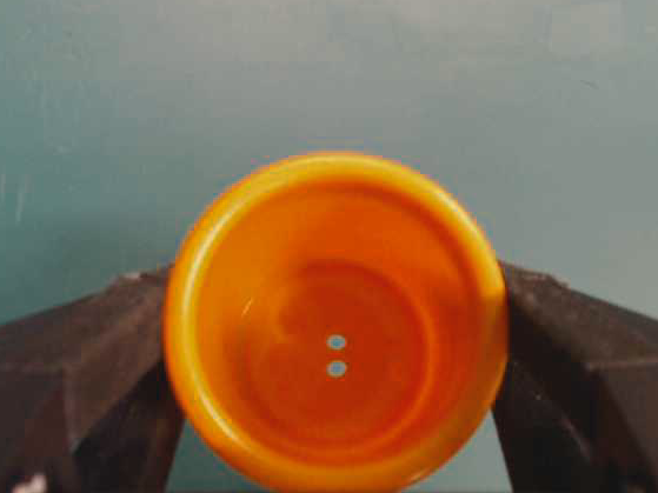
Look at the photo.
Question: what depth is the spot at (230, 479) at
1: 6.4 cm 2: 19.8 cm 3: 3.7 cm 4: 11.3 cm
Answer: 2

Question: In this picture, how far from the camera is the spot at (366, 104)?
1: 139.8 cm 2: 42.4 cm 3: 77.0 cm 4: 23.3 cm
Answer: 4

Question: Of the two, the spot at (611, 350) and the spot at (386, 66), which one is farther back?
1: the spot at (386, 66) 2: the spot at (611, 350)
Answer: 1

